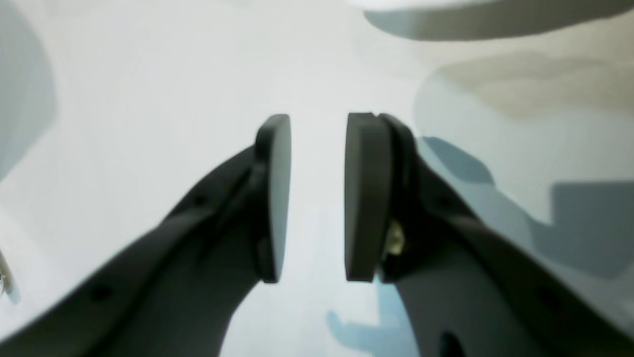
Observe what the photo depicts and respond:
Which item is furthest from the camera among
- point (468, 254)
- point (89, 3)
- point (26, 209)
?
point (26, 209)

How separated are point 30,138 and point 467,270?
0.35 meters

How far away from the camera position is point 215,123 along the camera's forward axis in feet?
0.67

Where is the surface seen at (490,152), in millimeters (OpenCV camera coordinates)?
(59, -9, 128)

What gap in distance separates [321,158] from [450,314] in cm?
10.4

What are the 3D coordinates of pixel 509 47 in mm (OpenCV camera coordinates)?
(60, -41, 117)

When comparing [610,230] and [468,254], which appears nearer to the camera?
[468,254]

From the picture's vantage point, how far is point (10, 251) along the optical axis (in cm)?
38.5

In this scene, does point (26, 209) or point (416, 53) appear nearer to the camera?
point (416, 53)

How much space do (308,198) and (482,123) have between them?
0.08 meters

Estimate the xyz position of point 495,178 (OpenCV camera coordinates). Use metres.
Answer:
(0.061, 0.000, 0.129)

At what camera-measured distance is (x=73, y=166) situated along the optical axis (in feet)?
0.94

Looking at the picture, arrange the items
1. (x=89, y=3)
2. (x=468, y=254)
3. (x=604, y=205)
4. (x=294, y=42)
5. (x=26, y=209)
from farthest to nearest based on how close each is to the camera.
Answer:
(x=26, y=209) → (x=89, y=3) → (x=294, y=42) → (x=604, y=205) → (x=468, y=254)

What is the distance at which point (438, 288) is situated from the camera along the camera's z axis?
8.0 centimetres

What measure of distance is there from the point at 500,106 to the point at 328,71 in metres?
0.07

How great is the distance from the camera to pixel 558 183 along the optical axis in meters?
0.12

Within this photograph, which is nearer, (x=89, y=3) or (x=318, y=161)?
(x=318, y=161)

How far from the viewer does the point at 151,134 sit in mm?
235

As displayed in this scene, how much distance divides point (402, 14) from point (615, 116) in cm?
7.4

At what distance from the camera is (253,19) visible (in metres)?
0.17

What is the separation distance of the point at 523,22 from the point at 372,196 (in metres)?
0.08

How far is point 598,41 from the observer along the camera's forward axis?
104 mm

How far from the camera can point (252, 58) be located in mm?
181
